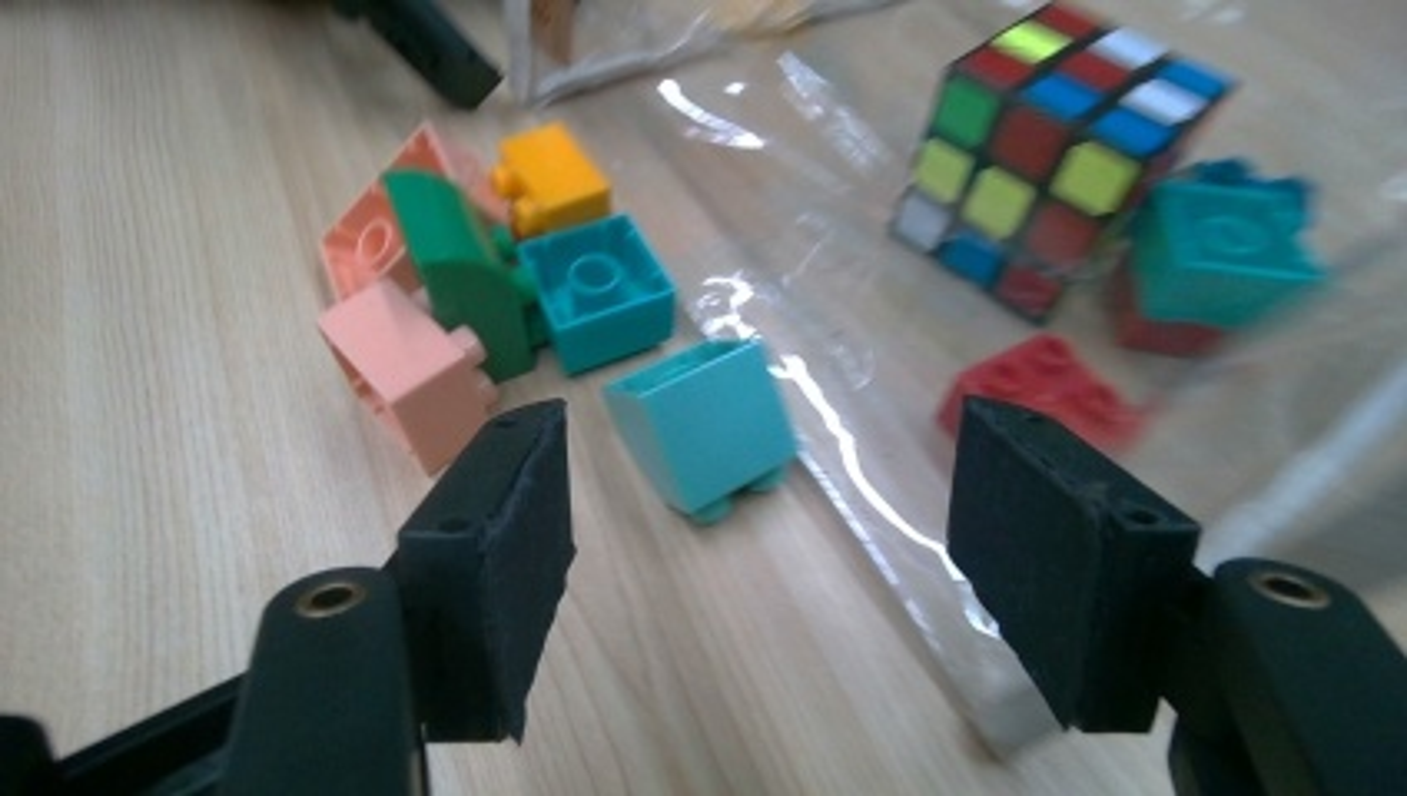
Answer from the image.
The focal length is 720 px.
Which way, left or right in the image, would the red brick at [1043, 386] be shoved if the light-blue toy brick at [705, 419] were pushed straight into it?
Right
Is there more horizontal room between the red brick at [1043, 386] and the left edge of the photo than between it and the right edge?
Yes
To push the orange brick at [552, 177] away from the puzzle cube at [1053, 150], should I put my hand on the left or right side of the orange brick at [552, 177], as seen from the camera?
Right
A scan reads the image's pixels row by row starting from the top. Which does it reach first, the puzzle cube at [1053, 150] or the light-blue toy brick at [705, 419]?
The puzzle cube
